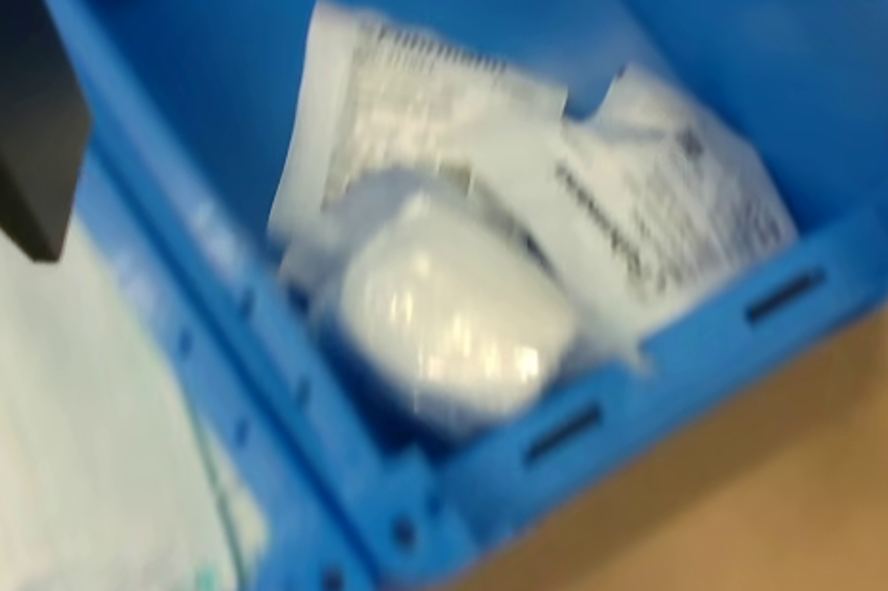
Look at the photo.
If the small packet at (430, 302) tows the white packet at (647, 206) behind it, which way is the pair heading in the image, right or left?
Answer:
Left
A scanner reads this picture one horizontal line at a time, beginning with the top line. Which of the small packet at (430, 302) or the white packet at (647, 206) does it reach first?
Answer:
The white packet
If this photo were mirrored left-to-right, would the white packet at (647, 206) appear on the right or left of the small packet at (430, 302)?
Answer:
Left
